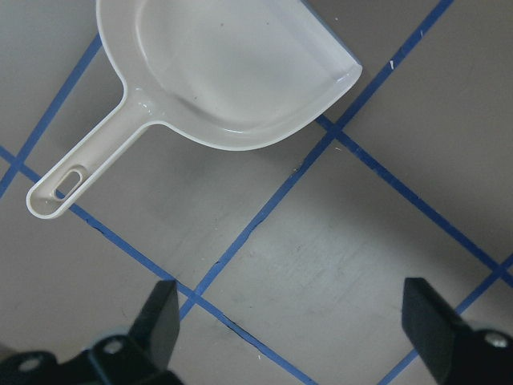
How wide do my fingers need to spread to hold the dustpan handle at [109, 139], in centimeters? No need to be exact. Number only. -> 3
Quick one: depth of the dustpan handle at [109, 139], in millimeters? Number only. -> 320
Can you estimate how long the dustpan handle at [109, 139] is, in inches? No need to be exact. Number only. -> 5
